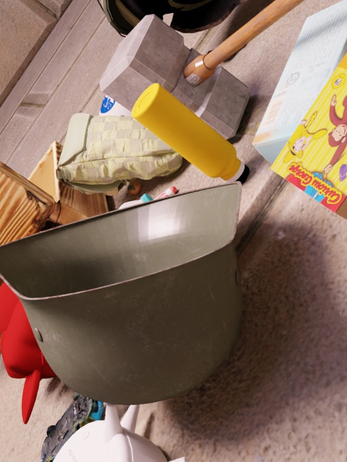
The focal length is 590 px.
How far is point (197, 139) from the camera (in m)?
0.611
